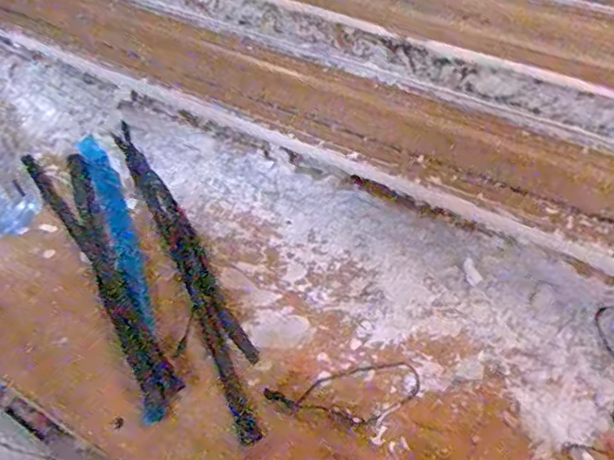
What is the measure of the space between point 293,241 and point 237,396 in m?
0.144

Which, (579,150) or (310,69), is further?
(310,69)

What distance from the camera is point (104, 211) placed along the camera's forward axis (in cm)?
53.5

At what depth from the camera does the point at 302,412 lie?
0.398 meters

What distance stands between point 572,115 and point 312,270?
11.65 inches

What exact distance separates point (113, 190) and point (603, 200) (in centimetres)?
42.7

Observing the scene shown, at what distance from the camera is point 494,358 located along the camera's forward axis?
0.413 metres

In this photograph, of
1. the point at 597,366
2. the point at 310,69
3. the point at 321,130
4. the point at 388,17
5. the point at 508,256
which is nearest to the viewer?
the point at 597,366

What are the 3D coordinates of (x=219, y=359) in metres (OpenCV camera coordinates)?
(-0.064, 0.095, 0.427)

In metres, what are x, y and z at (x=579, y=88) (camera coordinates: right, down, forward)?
(0.253, -0.132, 0.521)

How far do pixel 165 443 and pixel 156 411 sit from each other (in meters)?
0.025

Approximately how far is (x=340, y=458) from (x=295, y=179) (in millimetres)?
252

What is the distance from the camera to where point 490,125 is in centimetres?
49.4

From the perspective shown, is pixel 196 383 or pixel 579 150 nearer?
pixel 196 383

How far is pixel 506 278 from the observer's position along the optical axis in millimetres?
446

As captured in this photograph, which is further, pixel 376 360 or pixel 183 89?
pixel 183 89

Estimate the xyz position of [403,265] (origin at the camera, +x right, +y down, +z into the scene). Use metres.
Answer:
(0.078, 0.029, 0.464)

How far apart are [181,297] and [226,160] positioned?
15.3cm

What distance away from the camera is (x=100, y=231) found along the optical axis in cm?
52.0

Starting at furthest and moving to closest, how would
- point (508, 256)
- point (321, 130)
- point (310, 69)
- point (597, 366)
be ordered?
point (310, 69)
point (321, 130)
point (508, 256)
point (597, 366)

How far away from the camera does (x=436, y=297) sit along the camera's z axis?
1.457 ft

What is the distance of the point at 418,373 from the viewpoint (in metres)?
0.408

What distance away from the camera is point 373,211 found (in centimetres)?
50.4
